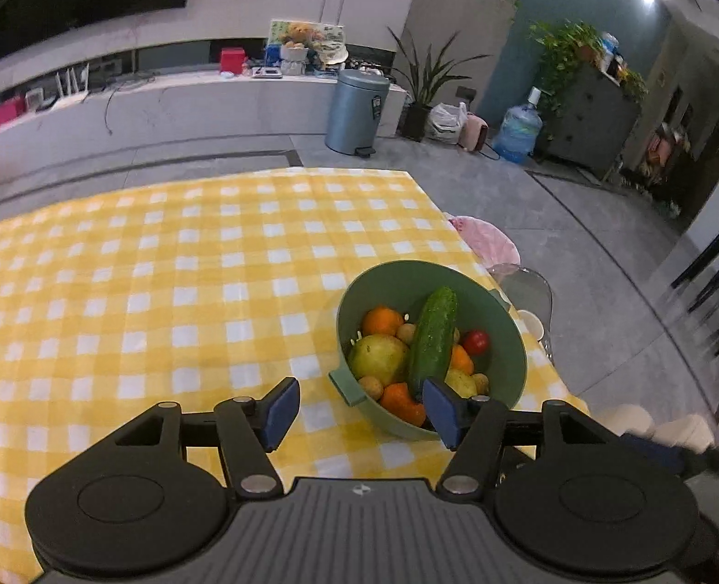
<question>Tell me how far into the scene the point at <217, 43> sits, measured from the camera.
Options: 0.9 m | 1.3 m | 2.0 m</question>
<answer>1.3 m</answer>
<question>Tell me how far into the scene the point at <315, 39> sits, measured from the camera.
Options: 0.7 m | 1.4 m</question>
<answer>1.4 m</answer>
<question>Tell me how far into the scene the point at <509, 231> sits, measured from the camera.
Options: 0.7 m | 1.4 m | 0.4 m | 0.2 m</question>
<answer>1.4 m</answer>
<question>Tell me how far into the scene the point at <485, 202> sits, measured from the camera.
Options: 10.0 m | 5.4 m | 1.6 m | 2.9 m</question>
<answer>1.6 m</answer>
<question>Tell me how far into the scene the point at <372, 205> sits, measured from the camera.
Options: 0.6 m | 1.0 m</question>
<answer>0.6 m</answer>
